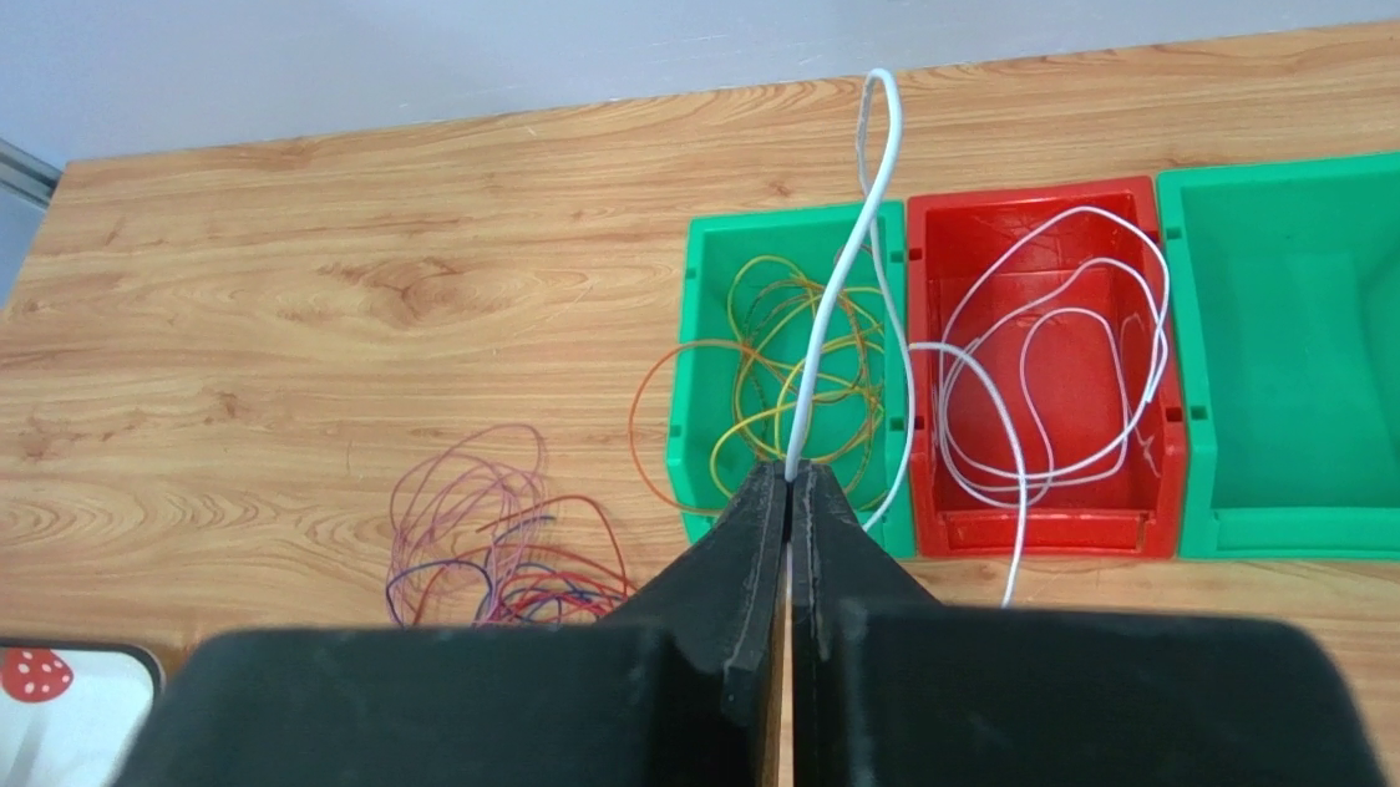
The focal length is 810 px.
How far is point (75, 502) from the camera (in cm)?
60.3
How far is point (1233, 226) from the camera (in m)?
0.411
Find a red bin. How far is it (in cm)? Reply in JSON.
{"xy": [1110, 516], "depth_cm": 37.6}
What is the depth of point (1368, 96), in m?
0.458
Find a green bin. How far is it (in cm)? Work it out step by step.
Position in the image: (1353, 426)
Edge pixels: (1329, 159), (1354, 557)
Size in pixels = √((1354 − 1329)² + (557 − 159)²) = 399 px
True size ≈ 18.2 cm
Distance = focal length × true size / size in pixels = 810 × 18.2 / 399 = 36.9 cm
